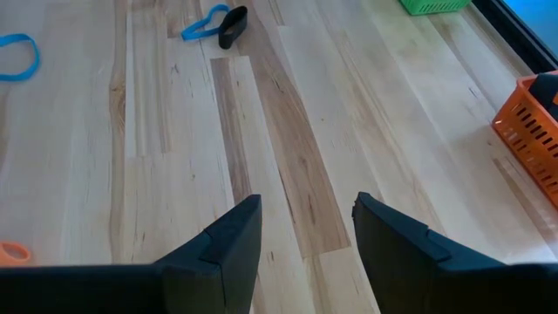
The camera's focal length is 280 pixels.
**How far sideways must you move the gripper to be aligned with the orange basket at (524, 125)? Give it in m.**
I'd say 0.225 meters to the right.

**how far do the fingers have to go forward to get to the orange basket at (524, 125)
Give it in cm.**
About 17.4 centimeters.

